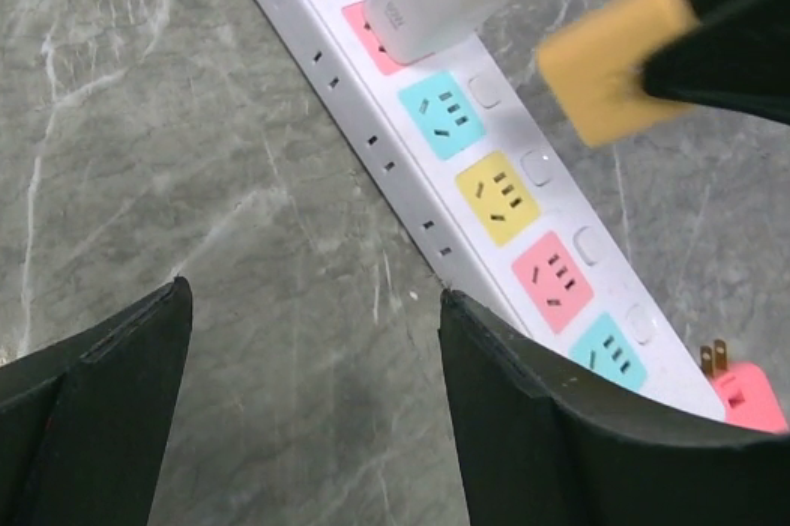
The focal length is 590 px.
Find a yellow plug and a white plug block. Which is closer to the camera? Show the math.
Yellow plug: at (590, 59), depth ≈ 18.9 cm
White plug block: at (494, 211), depth ≈ 24.3 cm
Depths: 18.9 < 24.3
Closer: yellow plug
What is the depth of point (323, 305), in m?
0.230
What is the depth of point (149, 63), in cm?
23.0
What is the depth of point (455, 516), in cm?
22.5
